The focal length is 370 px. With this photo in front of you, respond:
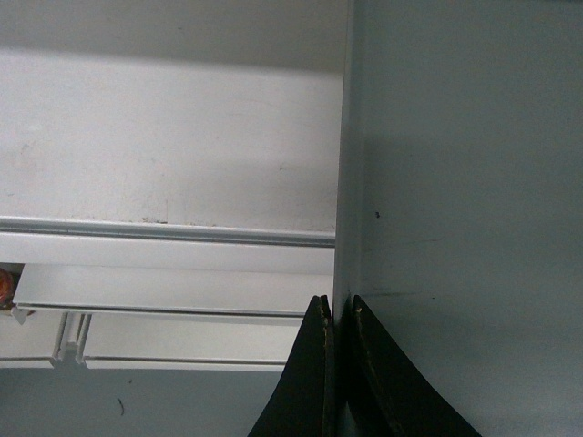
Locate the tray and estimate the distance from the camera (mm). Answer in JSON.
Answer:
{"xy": [455, 182], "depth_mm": 119}

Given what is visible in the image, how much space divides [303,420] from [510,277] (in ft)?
0.270

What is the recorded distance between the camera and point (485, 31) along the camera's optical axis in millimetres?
137

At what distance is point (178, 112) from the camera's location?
25.9 centimetres

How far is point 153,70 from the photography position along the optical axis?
27.3cm

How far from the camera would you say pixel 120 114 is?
10.05 inches

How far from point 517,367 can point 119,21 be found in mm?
345

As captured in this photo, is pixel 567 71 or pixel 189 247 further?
pixel 189 247

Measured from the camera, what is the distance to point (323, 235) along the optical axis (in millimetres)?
233

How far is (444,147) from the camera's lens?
120 millimetres

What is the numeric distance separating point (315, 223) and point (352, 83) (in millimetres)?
119

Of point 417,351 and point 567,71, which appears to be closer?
point 417,351

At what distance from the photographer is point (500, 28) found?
0.458 feet

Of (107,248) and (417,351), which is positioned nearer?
(417,351)

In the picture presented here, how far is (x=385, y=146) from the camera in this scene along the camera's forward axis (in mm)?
121

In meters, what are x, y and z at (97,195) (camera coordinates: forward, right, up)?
(0.231, -0.128, 0.019)

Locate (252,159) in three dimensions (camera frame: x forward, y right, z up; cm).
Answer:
(24.9, -3.2, 4.5)

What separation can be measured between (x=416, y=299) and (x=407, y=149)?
0.158ft

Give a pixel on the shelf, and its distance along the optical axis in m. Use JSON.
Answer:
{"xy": [163, 155], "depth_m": 0.245}
